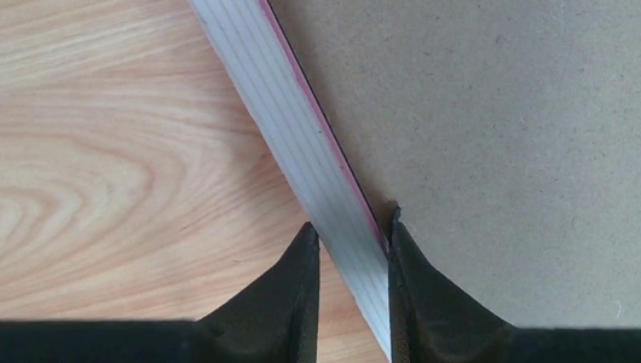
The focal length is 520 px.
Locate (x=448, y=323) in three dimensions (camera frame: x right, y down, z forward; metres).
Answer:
(0.019, 0.021, 0.077)

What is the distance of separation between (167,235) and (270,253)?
0.104ft

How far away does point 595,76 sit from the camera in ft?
0.436

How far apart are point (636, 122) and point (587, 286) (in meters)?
0.058

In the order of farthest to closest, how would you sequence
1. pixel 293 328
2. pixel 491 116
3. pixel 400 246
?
pixel 491 116 > pixel 400 246 > pixel 293 328

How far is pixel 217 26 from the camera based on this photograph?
115mm

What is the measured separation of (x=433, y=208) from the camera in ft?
0.508

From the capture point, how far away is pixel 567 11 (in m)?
0.125

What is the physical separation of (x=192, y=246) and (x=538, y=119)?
0.110m

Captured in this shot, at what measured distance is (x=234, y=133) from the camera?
0.147 meters

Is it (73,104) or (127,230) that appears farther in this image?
(127,230)

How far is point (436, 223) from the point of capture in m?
0.157

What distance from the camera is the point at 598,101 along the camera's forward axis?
0.136 metres

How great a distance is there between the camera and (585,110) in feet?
0.453

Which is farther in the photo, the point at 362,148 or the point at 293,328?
the point at 362,148

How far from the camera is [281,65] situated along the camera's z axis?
12.0cm

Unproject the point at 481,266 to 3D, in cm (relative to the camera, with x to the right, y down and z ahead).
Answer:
(5.2, 2.7, 16.5)

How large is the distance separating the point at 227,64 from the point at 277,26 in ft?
0.048

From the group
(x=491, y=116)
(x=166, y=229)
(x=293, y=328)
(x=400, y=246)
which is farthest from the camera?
(x=166, y=229)

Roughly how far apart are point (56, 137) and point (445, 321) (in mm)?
120

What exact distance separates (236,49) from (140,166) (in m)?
0.054

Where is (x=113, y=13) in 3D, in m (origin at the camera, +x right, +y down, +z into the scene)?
(-0.051, -0.042, 0.131)

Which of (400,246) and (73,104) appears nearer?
(400,246)
